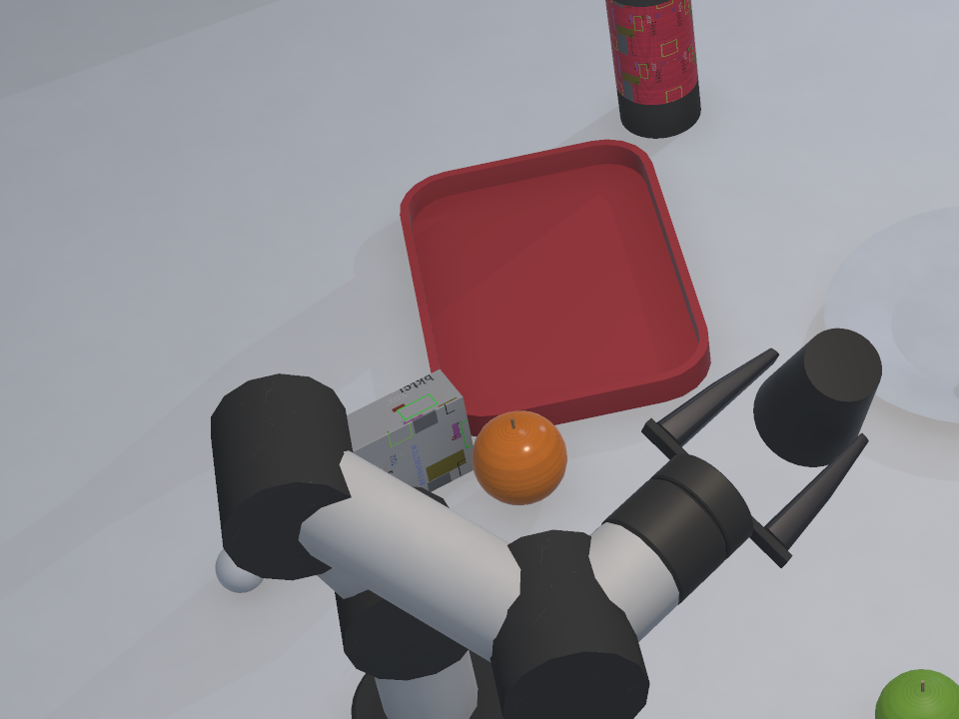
I'd like to know the distance between the tray at (554,285) and the cup at (818,397).
Approximately 0.56 m.
Width of the tray greater than 0.09 m? True or false?
True.
I'm curious how wide the cup is.
Approximately 0.07 m.
